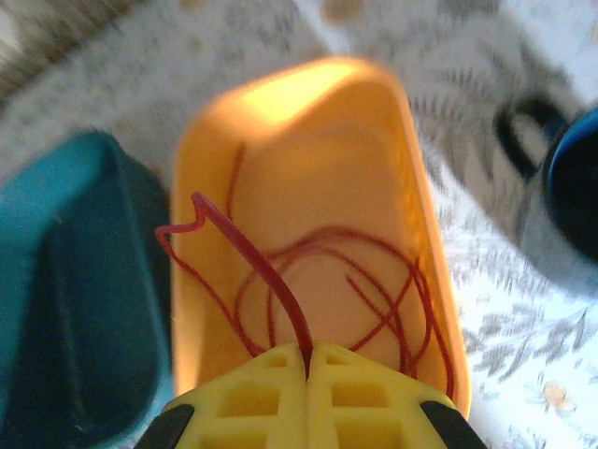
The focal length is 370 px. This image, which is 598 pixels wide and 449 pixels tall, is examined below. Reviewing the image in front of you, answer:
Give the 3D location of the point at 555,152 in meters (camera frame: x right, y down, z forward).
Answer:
(0.111, -0.032, 0.158)

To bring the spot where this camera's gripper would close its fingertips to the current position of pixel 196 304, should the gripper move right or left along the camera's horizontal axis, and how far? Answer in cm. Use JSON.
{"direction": "left", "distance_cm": 7.3}

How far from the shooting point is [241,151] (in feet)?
0.99

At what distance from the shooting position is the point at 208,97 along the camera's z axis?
353mm

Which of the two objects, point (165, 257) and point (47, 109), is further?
point (47, 109)

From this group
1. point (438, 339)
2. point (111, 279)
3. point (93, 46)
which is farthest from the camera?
point (93, 46)

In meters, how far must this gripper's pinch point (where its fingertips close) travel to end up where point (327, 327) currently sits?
0.17

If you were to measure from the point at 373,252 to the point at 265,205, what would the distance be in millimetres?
95

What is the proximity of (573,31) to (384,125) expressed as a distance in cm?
14.2

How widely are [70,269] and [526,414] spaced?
391 mm

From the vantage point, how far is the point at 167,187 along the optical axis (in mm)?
343

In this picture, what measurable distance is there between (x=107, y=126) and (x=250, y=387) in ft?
1.32

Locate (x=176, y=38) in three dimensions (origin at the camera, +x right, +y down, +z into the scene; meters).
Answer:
(-0.135, -0.200, 0.390)

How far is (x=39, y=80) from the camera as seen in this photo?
18.05 inches

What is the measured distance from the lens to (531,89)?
251mm

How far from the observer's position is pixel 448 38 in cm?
28.2

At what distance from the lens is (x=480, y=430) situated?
0.701ft

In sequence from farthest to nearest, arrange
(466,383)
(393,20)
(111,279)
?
(111,279) → (393,20) → (466,383)

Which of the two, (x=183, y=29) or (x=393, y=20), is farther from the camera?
(x=183, y=29)

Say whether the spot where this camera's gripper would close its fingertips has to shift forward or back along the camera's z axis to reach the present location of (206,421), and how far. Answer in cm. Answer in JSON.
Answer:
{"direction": "back", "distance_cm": 3.4}

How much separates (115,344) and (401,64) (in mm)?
337

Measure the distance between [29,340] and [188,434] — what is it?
0.34 meters

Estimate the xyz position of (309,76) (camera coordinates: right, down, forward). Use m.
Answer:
(0.005, -0.101, 0.248)

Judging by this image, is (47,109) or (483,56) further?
(47,109)

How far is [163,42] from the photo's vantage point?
1.299ft

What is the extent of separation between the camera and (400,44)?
0.29m

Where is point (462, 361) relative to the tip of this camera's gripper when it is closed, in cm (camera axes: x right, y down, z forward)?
(7.5, 2.9, 7.7)
